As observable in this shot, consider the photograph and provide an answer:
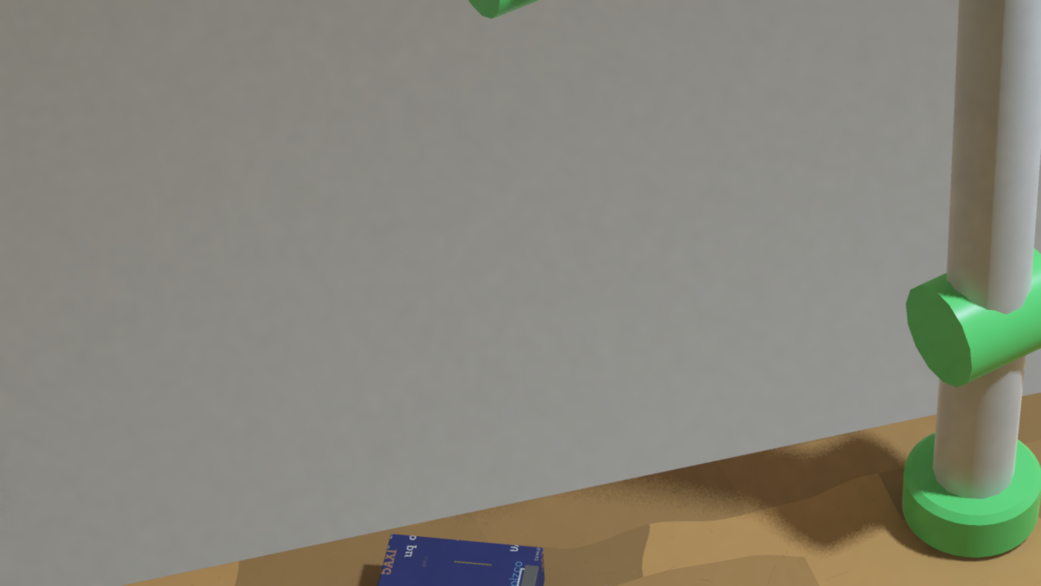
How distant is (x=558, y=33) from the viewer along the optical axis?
3387mm

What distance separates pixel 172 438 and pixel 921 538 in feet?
4.51

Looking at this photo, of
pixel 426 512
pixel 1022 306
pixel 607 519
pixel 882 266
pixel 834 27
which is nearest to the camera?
pixel 1022 306

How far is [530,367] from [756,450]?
254 millimetres

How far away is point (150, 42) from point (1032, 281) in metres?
1.98

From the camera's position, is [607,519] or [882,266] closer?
[607,519]

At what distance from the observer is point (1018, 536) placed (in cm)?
168.2

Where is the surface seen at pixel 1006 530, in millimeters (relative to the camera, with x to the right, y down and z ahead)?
(275, 134, 1671)

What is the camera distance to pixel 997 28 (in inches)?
57.13

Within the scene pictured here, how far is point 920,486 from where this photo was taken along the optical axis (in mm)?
1682

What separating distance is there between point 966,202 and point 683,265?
5.119ft

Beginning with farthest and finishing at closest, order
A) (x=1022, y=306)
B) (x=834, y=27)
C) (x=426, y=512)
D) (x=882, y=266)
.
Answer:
(x=834, y=27) → (x=882, y=266) → (x=426, y=512) → (x=1022, y=306)

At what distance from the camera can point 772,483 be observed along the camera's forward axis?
5.698 feet

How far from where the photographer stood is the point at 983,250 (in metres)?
1.55

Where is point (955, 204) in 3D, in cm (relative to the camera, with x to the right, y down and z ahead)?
(22.7, -4.6, 154.2)

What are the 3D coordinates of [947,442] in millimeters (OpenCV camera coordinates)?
(239, 83, 1654)

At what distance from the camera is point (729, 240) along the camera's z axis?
3.12 meters

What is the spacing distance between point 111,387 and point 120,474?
12.5cm

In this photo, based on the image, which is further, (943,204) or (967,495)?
(943,204)

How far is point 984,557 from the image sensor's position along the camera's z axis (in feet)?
5.54

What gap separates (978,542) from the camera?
167.3 centimetres

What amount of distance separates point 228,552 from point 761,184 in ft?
2.43
